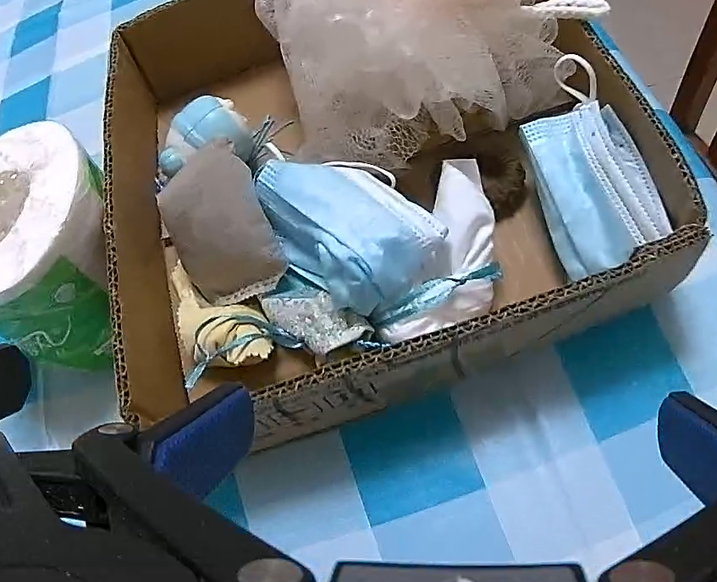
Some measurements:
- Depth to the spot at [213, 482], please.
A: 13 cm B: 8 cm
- A
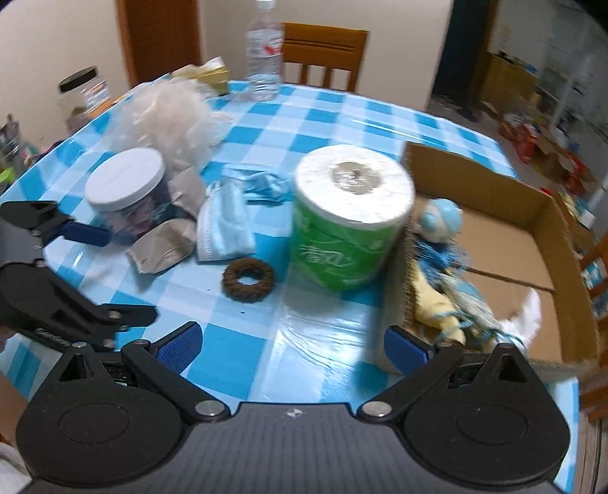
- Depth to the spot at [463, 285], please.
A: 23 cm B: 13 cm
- A
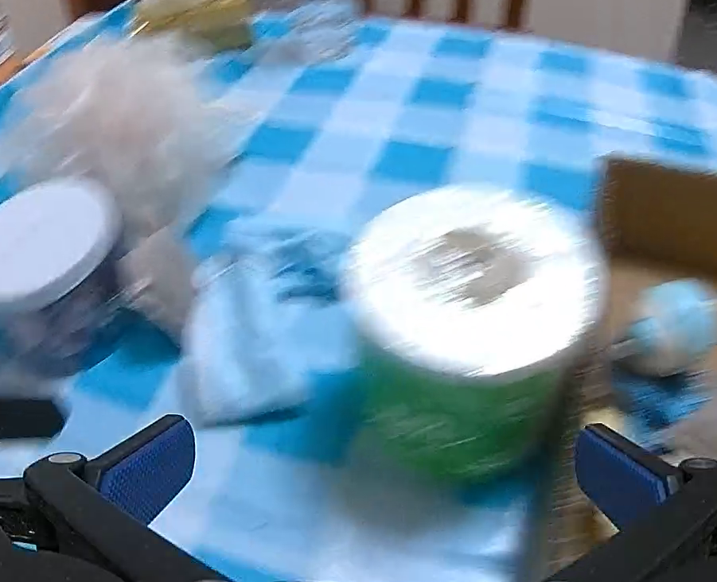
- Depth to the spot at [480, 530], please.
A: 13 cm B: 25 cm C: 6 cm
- B
